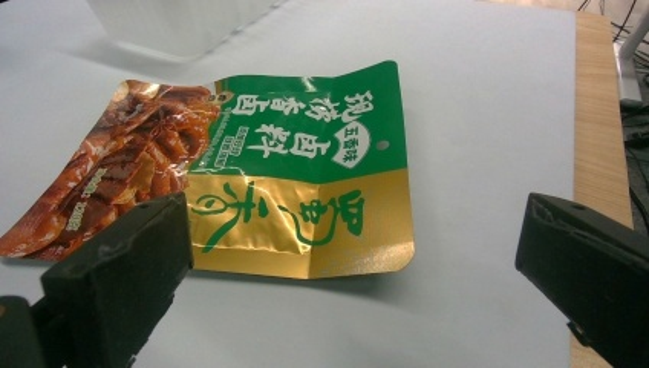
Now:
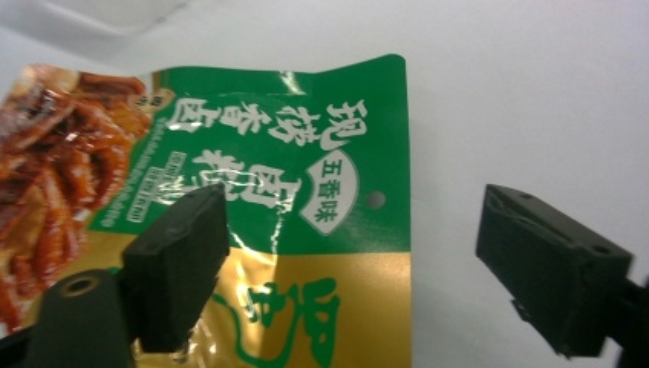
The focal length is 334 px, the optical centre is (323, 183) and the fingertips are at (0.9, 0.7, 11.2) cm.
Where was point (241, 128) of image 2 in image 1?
[285, 111]
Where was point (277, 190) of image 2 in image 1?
[314, 148]
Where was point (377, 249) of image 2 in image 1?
[386, 169]
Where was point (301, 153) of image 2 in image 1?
[328, 125]
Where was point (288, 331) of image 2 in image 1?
[331, 222]
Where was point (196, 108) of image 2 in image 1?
[252, 100]
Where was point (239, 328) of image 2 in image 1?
[298, 225]
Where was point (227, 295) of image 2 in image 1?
[288, 206]
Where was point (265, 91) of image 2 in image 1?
[299, 89]
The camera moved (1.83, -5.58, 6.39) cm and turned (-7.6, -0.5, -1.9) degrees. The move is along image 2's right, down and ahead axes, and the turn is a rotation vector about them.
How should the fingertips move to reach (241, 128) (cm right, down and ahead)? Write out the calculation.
In image 1: (285, 111)
Lens distortion: small
Without the rotation = (285, 111) rotated by (7.6, 0.5, 1.9) degrees = (290, 62)
Shift in y = 62 - 128 = -66 px
Pixels from centre = 62 - 183 = -121 px
Depth = (focal length × move down - pixels from centre × move ahead) / shift = (334 × (-5.58) - (-121) × 6.39) / (-66) = (-1863.72 - (-773.19)) / (-66) = -1090.53 / (-66) = 16.5 cm
Right of the camera = (x - centre x) × depth / focal length = (241 - 323) × 16.5 / 334 = -4.1 cm
Down from the camera = (y - centre y) × depth / focal length = (128 - 183) × 16.5 / 334 = -2.7 cm
Offset = (right, down, depth) - fingertips = (-4.1, -2.7, 16.5) - (0.9, 0.7, 11.2) = (-5.0, -3.4, 5.3) cm
Between the fingers? no
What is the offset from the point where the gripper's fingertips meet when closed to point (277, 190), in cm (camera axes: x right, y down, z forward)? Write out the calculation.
In image 1: (314, 148)
Lens distortion: small
Without the rotation = (314, 148) rotated by (7.6, 0.5, 1.9) degrees = (319, 102)
Shift in y = 102 - 190 = -88 px
Pixels from centre = 102 - 183 = -81 px
Depth = (focal length × move down - pixels from centre × move ahead) / shift = (334 × (-5.58) - (-81) × 6.39) / (-88) = (-1863.72 - (-517.59)) / (-88) = -1346.13 / (-88) = 15.3 cm
Right of the camera = (x - centre x) × depth / focal length = (277 - 323) × 15.3 / 334 = -2.1 cm
Down from the camera = (y - centre y) × depth / focal length = (190 - 183) × 15.3 / 334 = 0.3 cm
Offset = (right, down, depth) - fingertips = (-2.1, 0.3, 15.3) - (0.9, 0.7, 11.2) = (-3.0, -0.4, 4.1) cm
Between the fingers? no
